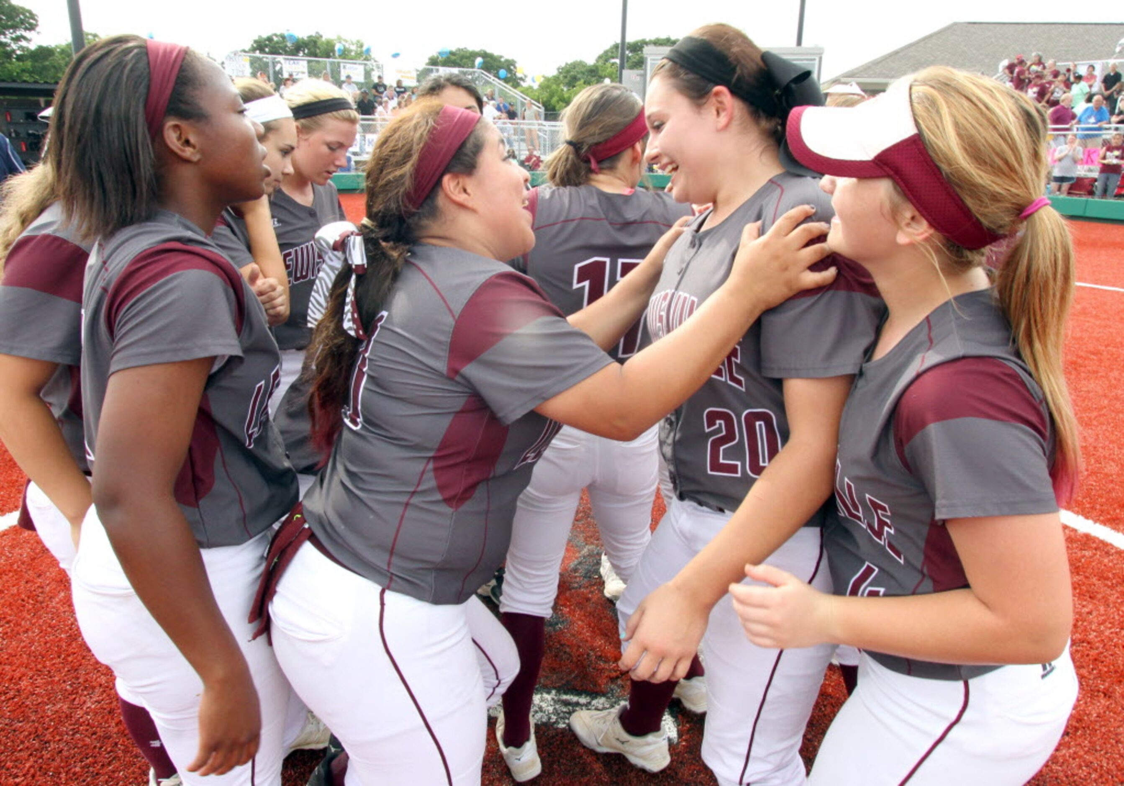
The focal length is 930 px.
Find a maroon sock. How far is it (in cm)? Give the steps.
Location: (526, 676)
Edge pixels: (515, 747), (529, 614)
Size in pixels = sqrt((529 - 515)^2 + (747 - 614)^2) = 134 px
Physical size ≈ 27.6 cm
Depth = focal length * physical size / size in pixels = 930 * 27.6 / 134 = 191.6 cm
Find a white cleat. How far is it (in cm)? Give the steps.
Location: (621, 740)
Edge pixels: (570, 716), (670, 760)
Size in pixels = sqrt((670 - 570)^2 + (760 - 716)^2) = 109 px
Physical size ≈ 23.0 cm
Depth = focal length * physical size / size in pixels = 930 * 23.0 / 109 = 196.2 cm
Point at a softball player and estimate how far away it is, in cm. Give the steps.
Location: (576, 461)
Edge pixels: (531, 776), (615, 84)
Size in pixels = sqrt((615 - 531)^2 + (776 - 84)^2) = 697 px
Physical size ≈ 154.9 cm
Depth = focal length * physical size / size in pixels = 930 * 154.9 / 697 = 206.7 cm
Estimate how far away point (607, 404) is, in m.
1.30
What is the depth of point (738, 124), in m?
1.57
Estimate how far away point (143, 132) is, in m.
1.34
